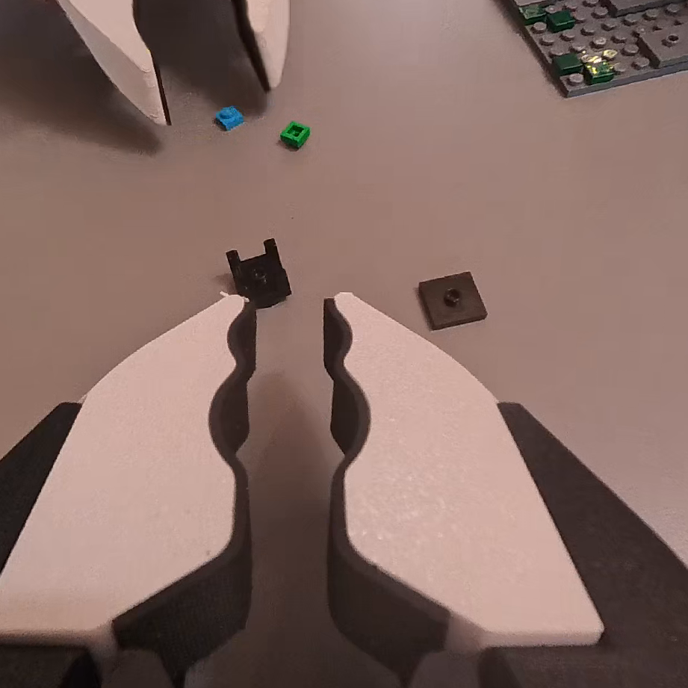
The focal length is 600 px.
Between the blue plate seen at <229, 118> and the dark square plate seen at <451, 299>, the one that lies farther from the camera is the blue plate.
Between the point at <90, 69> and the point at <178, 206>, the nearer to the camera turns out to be the point at <178, 206>.
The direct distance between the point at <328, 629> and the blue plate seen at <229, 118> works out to 7 inches.
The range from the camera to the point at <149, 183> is 9 inches.
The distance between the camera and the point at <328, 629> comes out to 6 inches.
